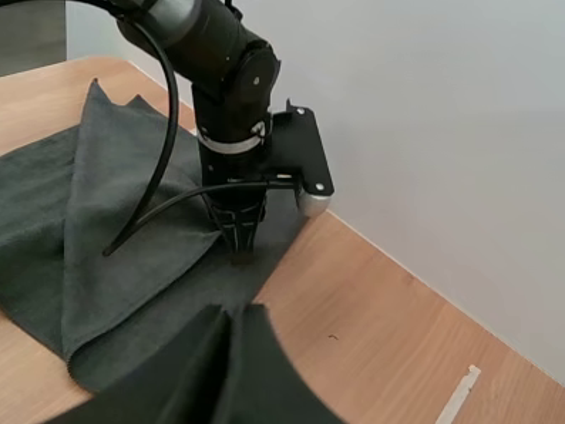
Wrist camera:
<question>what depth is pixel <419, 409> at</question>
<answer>52.4 centimeters.</answer>
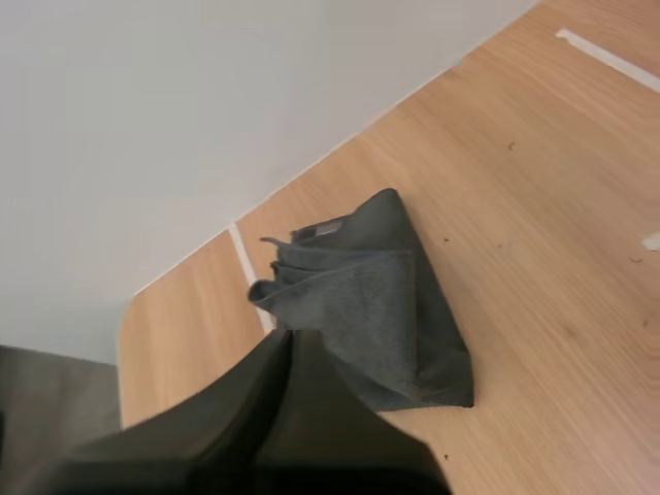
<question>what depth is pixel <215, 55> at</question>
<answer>35.9 centimeters.</answer>
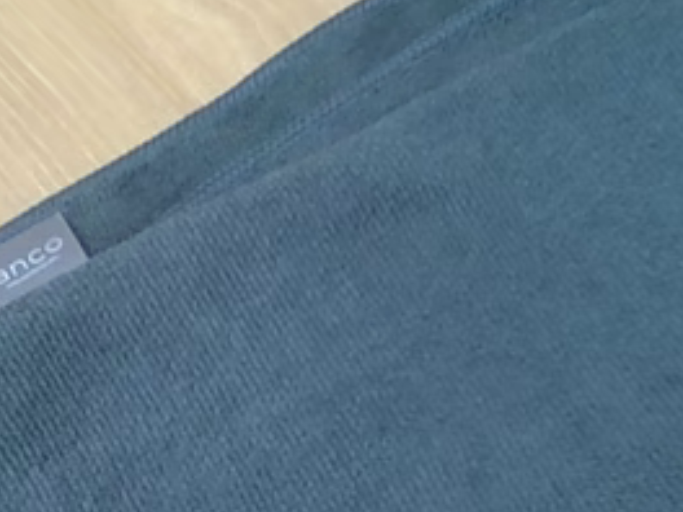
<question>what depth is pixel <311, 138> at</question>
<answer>28.0 centimeters.</answer>
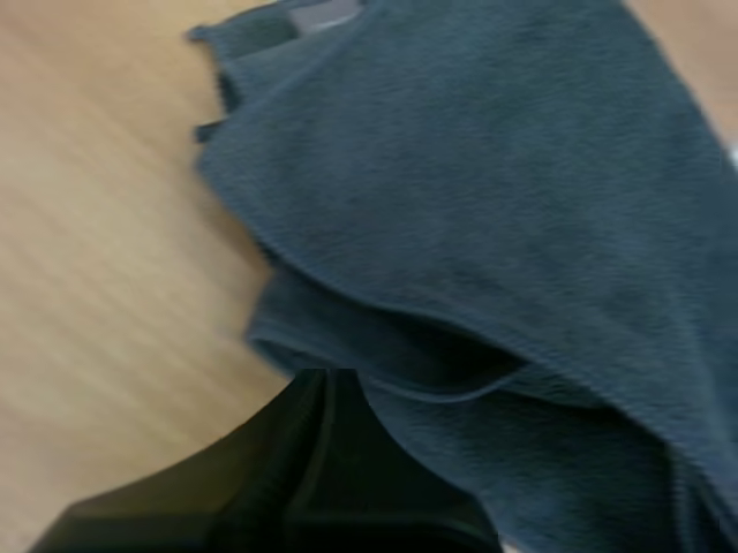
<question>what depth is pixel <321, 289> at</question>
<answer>14.4 centimeters.</answer>
